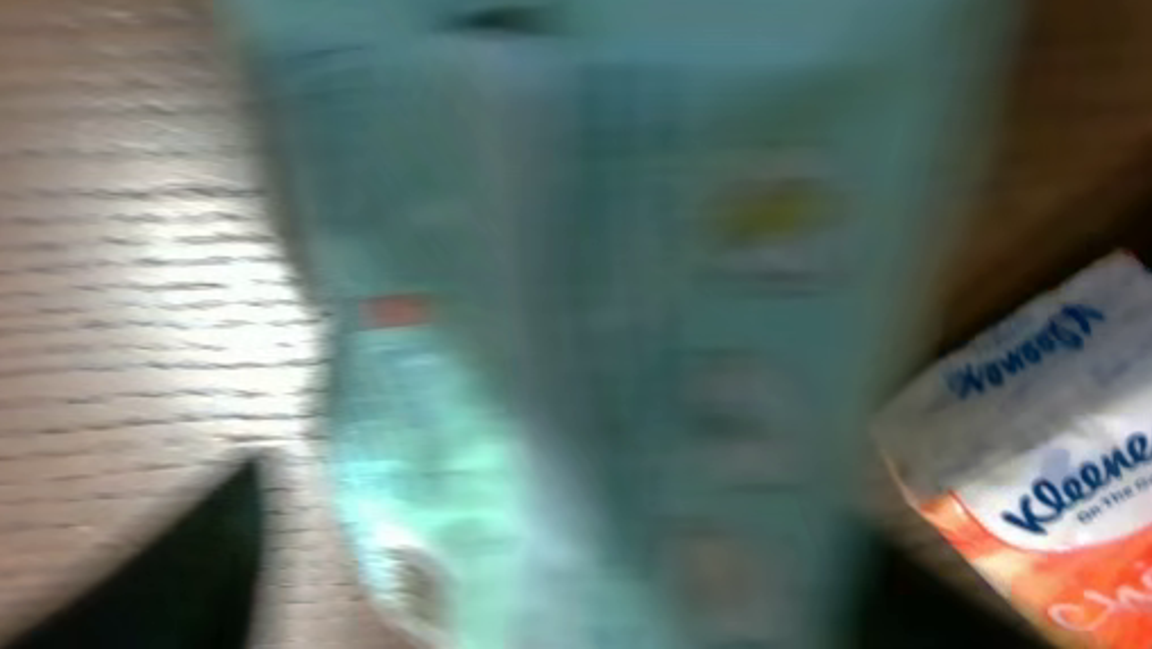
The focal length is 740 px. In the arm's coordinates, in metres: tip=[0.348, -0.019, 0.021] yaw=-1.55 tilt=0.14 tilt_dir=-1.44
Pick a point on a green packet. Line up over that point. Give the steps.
Green packet: pixel (622, 55)
Spot straight below the gripper: (470, 365)
Offset right in the image ≈ 0.019 m
Offset up in the image ≈ 0.054 m
Image right, in the arm's axes = (cos(yaw), sin(yaw)) = (cos(-1.55), sin(-1.55)) = (0.021, -1.000)
Image up, in the arm's axes = (-sin(yaw), cos(yaw)) = (1.000, 0.021)
Move = offset right × image right + offset up × image up = 0.019 × (0.021, -1.000) + 0.054 × (1.000, 0.021) = (0.054, -0.018) m
Target = tip + move = (0.348, -0.019) + (0.054, -0.018) = (0.402, -0.037) m
Distance to move = √(0.054² + (-0.018)²) = 0.057 m
Lined up before moving (within 0.02 m)? 0.057 ≥ 0.02, so no
